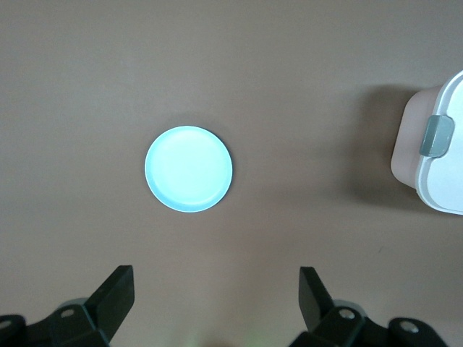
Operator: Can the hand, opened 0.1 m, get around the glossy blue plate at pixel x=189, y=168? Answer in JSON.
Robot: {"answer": false}
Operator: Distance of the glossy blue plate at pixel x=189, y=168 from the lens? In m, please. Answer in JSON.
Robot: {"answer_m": 0.609}
